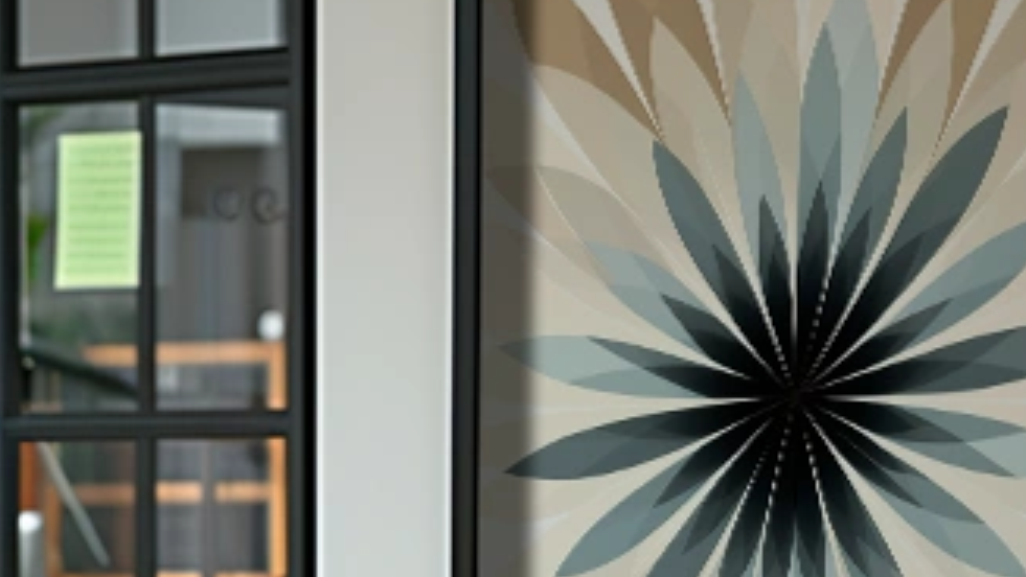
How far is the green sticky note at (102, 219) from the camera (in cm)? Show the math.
Edges: (98, 131), (96, 290)
True size ≈ 20.5 cm
Size in pixels = √((98 − 96)² + (290 − 131)²) = 159 px
Focal length ≈ 3870 px
Depth = focal length × true size / size in pixels = 3870 × 20.5 / 159 = 499.0 cm
